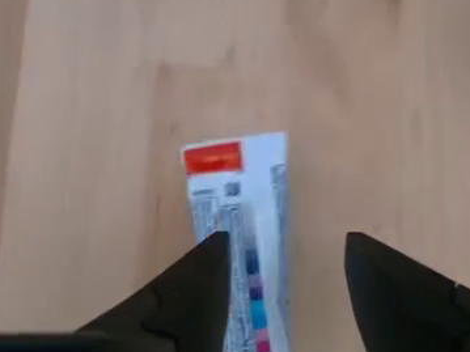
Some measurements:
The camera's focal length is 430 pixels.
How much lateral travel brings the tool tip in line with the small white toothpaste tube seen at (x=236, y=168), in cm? 1.6 centimetres left
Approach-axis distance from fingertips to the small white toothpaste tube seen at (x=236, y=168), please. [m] 0.042 metres
